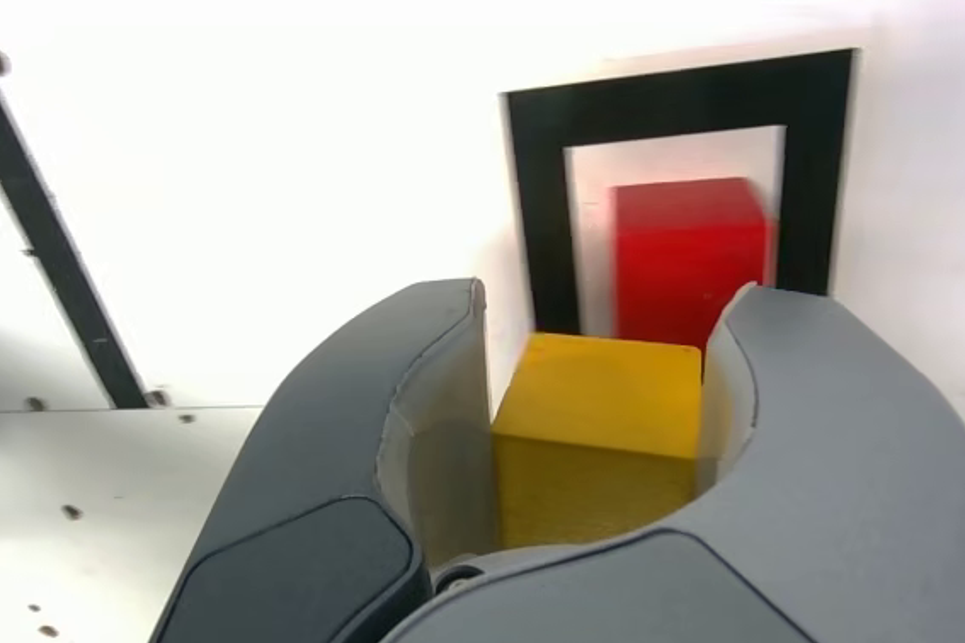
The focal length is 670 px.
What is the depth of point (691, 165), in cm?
20.0
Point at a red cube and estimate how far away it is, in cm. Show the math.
Position in the image: (693, 261)
Endpoints: (614, 264), (771, 261)
Size in pixels = √((771 - 614)² + (264 - 261)²) = 157 px
True size ≈ 4.0 cm
Depth = focal length × true size / size in pixels = 670 × 4.0 / 157 = 17.1 cm
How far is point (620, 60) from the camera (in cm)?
18.8
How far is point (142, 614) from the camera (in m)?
0.368
